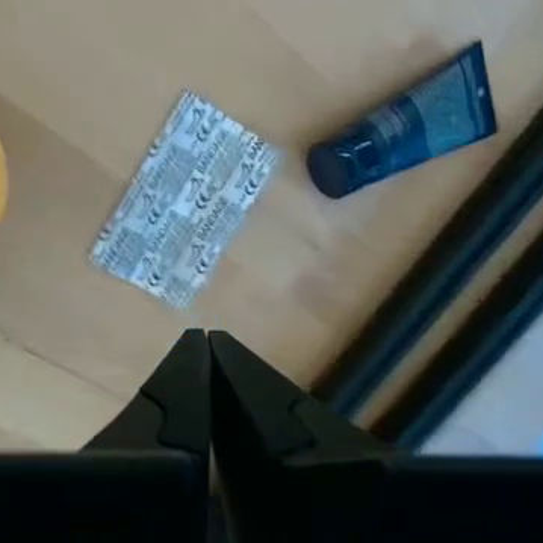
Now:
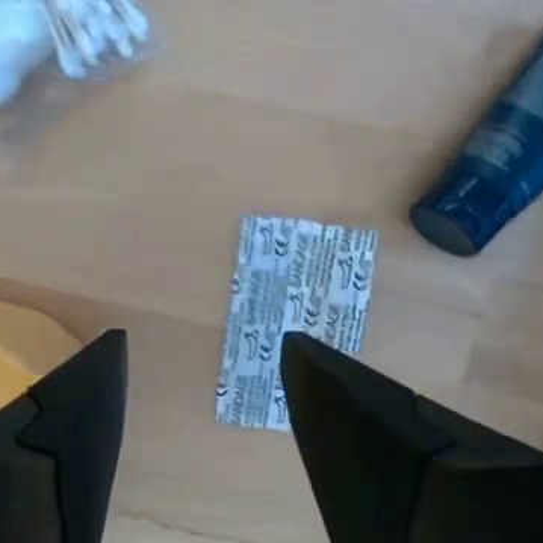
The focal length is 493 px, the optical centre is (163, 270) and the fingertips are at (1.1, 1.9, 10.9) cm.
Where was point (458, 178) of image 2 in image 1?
[357, 136]
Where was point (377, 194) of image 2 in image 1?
[290, 124]
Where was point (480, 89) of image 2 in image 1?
[392, 78]
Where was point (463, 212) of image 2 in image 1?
[350, 161]
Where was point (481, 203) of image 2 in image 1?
[364, 160]
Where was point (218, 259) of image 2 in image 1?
[147, 120]
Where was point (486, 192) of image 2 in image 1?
[370, 154]
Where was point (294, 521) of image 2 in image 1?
[133, 368]
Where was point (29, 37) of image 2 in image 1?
out of view
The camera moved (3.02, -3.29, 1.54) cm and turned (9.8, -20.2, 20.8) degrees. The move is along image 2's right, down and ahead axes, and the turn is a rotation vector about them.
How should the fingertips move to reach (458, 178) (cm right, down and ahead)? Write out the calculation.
Match in image 1: (357, 136)
Lens distortion: small
Corrected for the turn = (357, 136) rotated by (-9.8, 20.2, -20.8) degrees = (519, 101)
Parallax in y = 101 − 178 = -77 px
Pixels from centre = 101 − 270 = -169 px
Depth = (focal length × move down − pixels from centre × move ahead) / parallax = (493 × (-3.29) − (-169) × 1.54) / (-77) = (-1621.97 − (-260.26)) / (-77) = -1361.71 / (-77) = 17.7 cm
Right of the camera = (x − centre x) × depth / focal length = (458 − 163) × 17.7 / 493 = 10.6 cm
Down from the camera = (y − centre y) × depth / focal length = (178 − 270) × 17.7 / 493 = -3.3 cm
Offset = (right, down, depth) − fingertips = (10.6, -3.3, 17.7) − (1.1, 1.9, 10.9) = (9.5, -5.2, 6.8) cm
Is that point where the fingertips would close? no
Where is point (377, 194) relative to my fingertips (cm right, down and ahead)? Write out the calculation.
Match in image 1: (290, 124)
Lens distortion: small
Corrected for the turn = (290, 124) rotated by (-9.8, 20.2, -20.8) degrees = (432, 125)
Parallax in y = 125 − 194 = -69 px
Pixels from centre = 125 − 270 = -145 px
Depth = (focal length × move down − pixels from centre × move ahead) / parallax = (493 × (-3.29) − (-145) × 1.54) / (-69) = (-1621.97 − (-223.3)) / (-69) = -1398.67 / (-69) = 20.3 cm
Right of the camera = (x − centre x) × depth / focal length = (377 − 163) × 20.3 / 493 = 8.8 cm
Down from the camera = (y − centre y) × depth / focal length = (194 − 270) × 20.3 / 493 = -3.1 cm
Offset = (right, down, depth) − fingertips = (8.8, -3.1, 20.3) − (1.1, 1.9, 10.9) = (7.7, -5.0, 9.4) cm
Is that point where the fingertips would close? no
